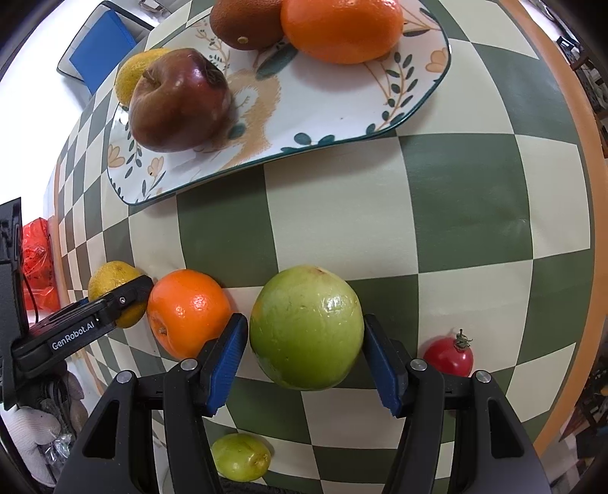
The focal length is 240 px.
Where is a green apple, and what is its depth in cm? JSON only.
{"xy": [307, 318], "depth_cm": 8.8}
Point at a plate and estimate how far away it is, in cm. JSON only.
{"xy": [296, 103], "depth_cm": 11.0}
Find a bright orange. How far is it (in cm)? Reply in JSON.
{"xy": [189, 307], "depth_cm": 11.5}
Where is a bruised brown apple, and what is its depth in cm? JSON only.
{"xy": [180, 100], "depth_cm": 8.1}
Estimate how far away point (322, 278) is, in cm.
9.7
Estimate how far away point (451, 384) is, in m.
0.06
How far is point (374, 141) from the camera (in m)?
0.11
